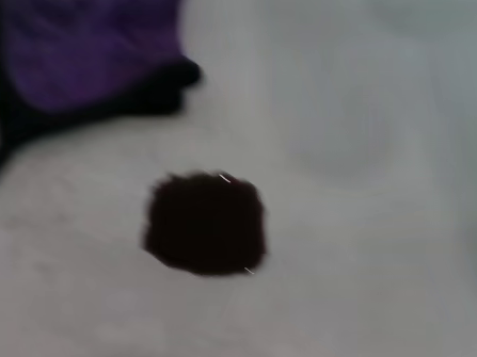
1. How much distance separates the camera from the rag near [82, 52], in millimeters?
379 millimeters
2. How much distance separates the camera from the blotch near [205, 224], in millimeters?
341 millimeters
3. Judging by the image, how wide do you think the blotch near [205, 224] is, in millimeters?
62 millimeters
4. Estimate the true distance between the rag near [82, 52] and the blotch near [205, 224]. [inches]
5.0 inches
